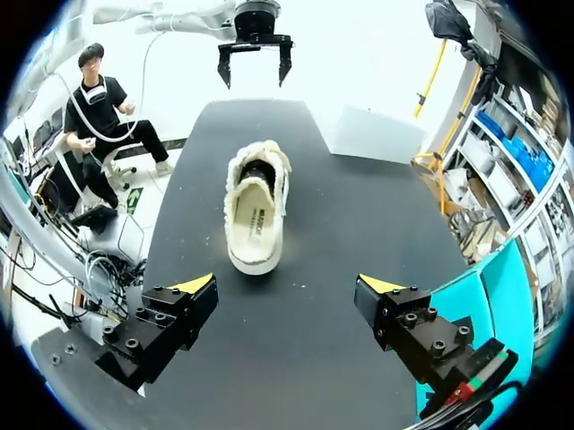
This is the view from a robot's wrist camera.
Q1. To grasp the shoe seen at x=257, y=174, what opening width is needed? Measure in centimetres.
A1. ~8.3 centimetres

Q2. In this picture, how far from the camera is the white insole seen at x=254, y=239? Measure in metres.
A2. ~0.250 metres

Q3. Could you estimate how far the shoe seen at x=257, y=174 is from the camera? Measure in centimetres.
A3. ~27.9 centimetres

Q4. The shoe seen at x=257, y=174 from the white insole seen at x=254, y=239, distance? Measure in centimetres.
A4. ~9.8 centimetres

